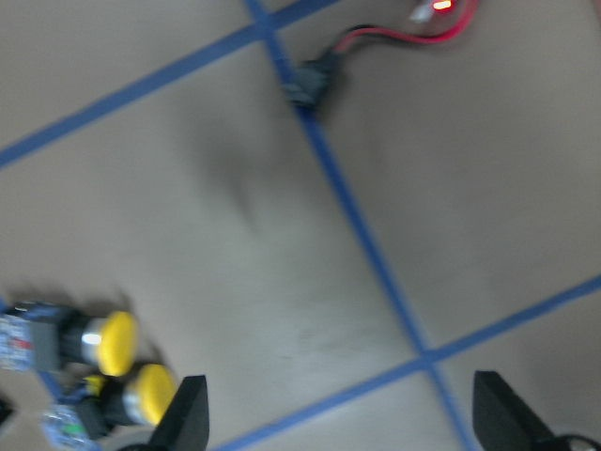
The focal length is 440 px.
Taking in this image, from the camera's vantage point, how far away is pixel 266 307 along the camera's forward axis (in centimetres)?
29.4

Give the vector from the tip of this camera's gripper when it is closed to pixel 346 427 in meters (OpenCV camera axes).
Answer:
(0.019, 0.087, 0.153)

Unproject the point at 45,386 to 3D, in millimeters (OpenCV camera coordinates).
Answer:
(-178, 110, 299)

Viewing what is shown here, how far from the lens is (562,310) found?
0.992 ft

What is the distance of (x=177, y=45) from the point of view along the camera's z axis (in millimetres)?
261

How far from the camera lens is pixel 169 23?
0.258 m

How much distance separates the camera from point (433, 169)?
0.281m

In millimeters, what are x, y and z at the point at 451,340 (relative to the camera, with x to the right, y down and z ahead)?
(103, 79, 304)

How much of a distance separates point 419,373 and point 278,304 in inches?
4.39

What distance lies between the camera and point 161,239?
283 mm

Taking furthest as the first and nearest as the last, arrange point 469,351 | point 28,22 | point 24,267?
point 469,351
point 24,267
point 28,22

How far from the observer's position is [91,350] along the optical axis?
0.865 ft

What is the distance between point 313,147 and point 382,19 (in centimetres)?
8.6

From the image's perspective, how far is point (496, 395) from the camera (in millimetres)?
126

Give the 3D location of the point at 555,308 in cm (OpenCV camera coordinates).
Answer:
(17.5, 5.7, 30.2)

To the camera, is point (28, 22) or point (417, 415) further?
point (417, 415)

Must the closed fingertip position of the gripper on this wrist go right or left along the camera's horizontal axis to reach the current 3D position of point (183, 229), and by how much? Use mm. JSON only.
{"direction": "left", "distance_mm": 90}

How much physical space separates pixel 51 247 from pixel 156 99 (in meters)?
0.118

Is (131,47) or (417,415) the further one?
(417,415)

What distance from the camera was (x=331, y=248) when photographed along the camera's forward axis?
28.8cm

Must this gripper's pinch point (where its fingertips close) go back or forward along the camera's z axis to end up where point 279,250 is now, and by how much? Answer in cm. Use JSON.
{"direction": "forward", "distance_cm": 12.7}

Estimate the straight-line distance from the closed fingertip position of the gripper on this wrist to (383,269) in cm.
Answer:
14.1

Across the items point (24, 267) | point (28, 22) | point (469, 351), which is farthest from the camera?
point (469, 351)

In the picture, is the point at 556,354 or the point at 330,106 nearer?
the point at 330,106

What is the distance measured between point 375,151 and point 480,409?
0.174 m

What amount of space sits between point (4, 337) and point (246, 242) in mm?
155

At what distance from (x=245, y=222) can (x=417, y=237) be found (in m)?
0.114
